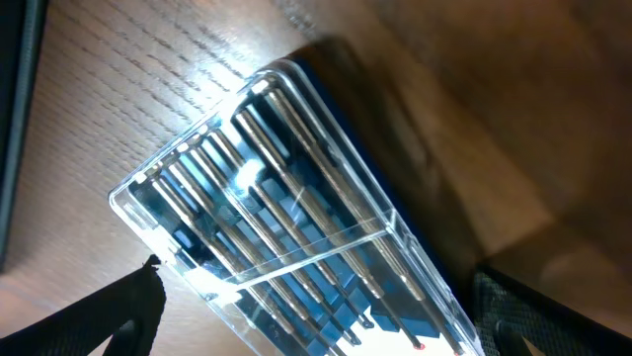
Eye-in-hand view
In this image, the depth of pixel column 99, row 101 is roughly 3.8 in.
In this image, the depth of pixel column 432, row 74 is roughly 2.8 in.
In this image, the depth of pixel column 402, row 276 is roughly 3.6 in.
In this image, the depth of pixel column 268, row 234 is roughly 3.7 in.
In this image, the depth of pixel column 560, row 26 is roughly 2.4 in.
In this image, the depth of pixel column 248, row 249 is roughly 3.8 in.
